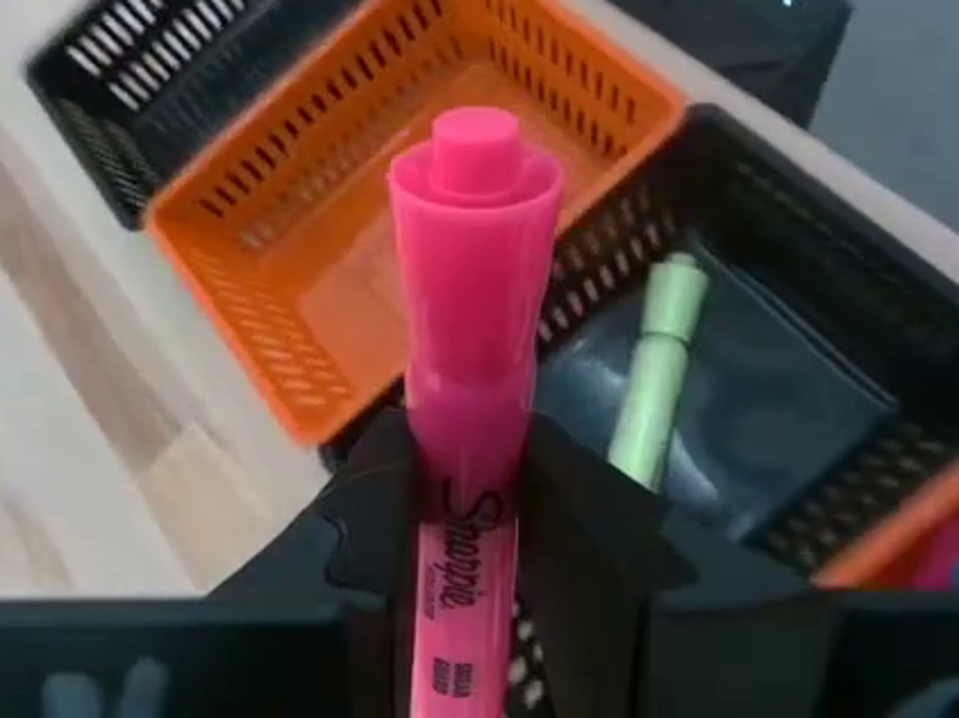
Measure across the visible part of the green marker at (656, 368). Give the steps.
Physical span ~ 1.7 cm
Edge pixels: (632, 363), (685, 375)
Apparent span = sqrt((685 - 632)**2 + (375 - 363)**2) = 54 px
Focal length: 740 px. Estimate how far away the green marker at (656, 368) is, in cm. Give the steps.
Depth = focal length * physical span / apparent span = 740 * 1.7 / 54 = 23.3 cm
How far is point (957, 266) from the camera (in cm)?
21.9
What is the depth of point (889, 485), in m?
0.188
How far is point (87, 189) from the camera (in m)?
0.356
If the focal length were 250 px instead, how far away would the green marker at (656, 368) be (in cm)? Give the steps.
Depth = focal length * physical span / apparent span = 250 * 1.7 / 54 = 7.9 cm
